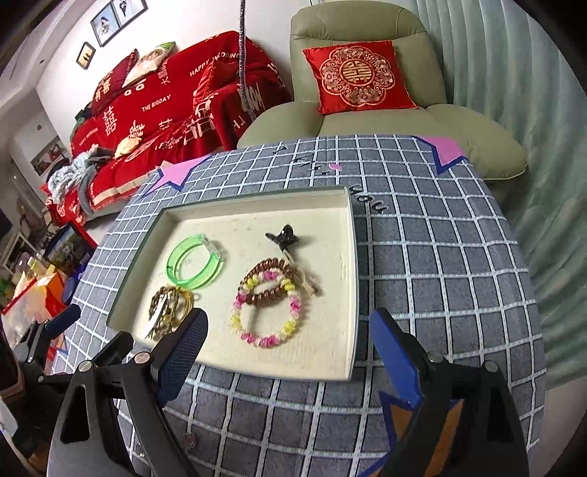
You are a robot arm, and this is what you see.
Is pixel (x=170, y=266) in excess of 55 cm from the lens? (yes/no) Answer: no
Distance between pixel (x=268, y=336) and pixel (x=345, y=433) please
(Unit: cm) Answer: 11.4 cm
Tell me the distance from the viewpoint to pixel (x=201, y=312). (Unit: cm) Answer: 10.5 cm
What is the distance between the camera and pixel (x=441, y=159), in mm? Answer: 303 mm
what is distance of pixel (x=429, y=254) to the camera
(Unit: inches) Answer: 8.4 in
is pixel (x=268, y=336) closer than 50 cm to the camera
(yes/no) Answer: yes
